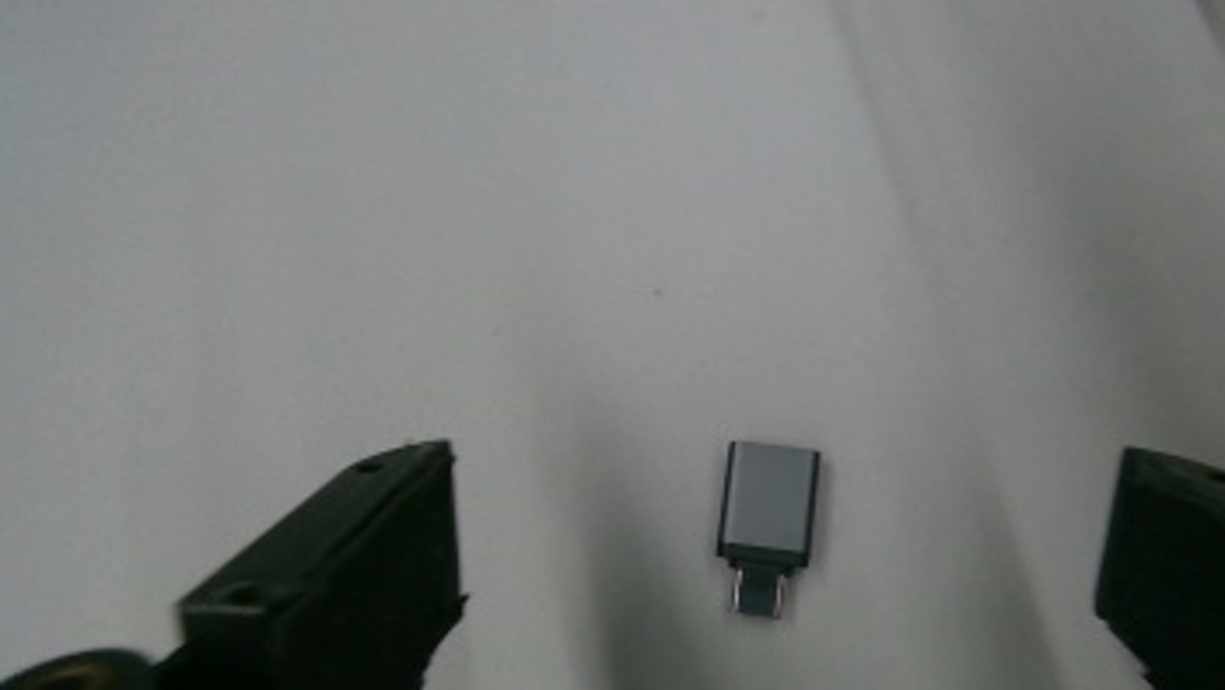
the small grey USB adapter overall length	3 cm
